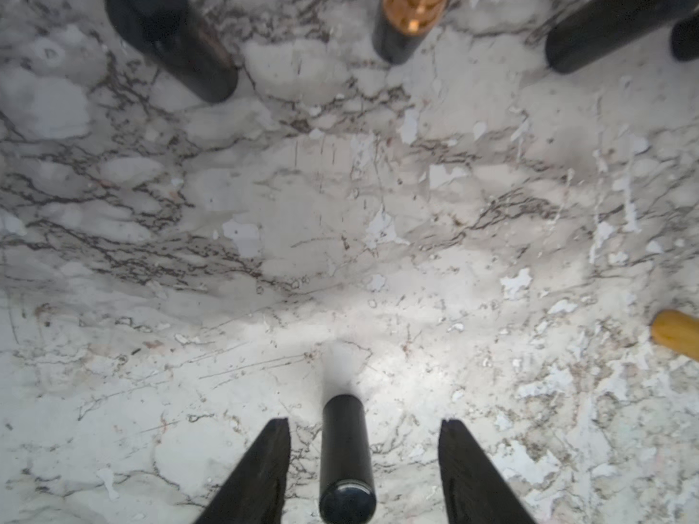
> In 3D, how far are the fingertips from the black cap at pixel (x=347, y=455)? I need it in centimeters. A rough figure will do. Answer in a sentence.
The Euclidean distance from the gripper fingertips to the black cap at pixel (x=347, y=455) is 3cm.
